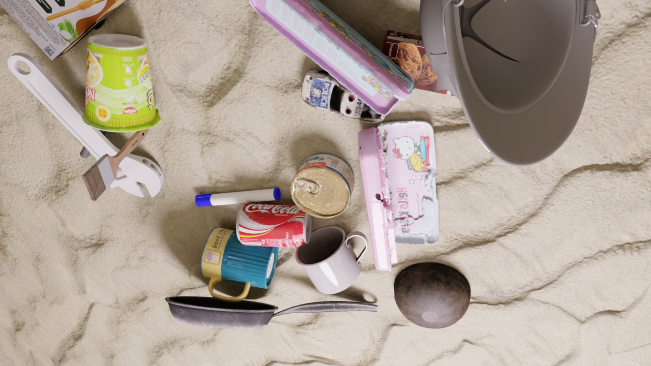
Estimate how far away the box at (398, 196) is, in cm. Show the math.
Edge pixels: (374, 127), (389, 271)
Physical size ~ 19.3 cm
Size in the image = sqrt((389 - 374)**2 + (271 - 127)**2) = 145 px
Focal length ~ 470 px
Distance = focal length * physical size / size in the image = 470 * 19.3 / 145 = 62.6 cm
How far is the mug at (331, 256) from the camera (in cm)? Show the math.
Edge pixels: (295, 253), (365, 253)
Physical size ~ 10.6 cm
Size in the image = 365 - 295 = 70 px
Distance = focal length * physical size / size in the image = 470 * 10.6 / 70 = 71.2 cm
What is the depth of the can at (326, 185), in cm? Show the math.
Edge pixels: (322, 153), (322, 218)
Physical size ~ 9.2 cm
Size in the image = 218 - 153 = 65 px
Distance = focal length * physical size / size in the image = 470 * 9.2 / 65 = 66.5 cm
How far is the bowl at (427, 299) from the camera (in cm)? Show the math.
Edge pixels: (394, 295), (470, 295)
Physical size ~ 12.0 cm
Size in the image = 470 - 394 = 76 px
Distance = focal length * physical size / size in the image = 470 * 12.0 / 76 = 74.2 cm
